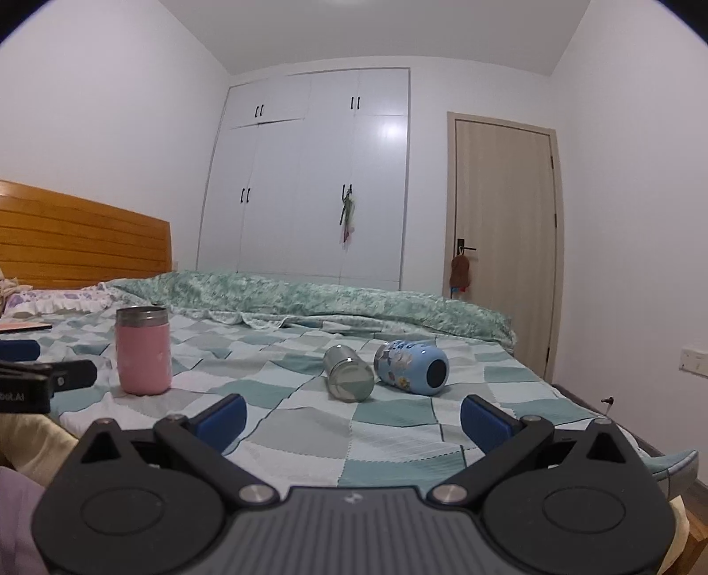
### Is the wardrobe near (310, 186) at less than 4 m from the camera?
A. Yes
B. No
A

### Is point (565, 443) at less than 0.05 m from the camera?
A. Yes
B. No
B

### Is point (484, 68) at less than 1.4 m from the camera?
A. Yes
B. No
B

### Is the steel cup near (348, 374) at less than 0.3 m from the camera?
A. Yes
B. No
B

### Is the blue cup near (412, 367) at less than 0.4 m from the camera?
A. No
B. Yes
A

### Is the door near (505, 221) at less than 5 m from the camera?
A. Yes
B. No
A

